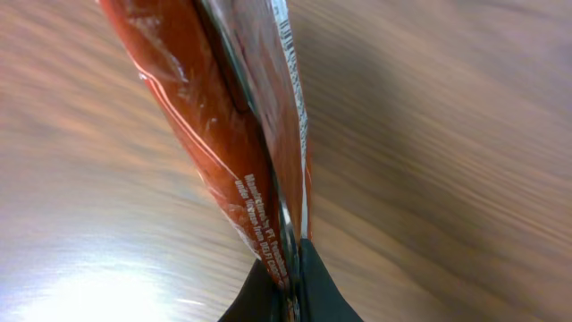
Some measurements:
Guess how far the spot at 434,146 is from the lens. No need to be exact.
9 in
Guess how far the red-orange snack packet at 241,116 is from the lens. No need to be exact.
2 in
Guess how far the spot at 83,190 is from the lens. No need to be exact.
6 in
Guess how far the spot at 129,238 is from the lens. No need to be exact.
6 in
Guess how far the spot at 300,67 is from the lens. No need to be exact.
8 in
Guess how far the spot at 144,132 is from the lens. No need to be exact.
7 in
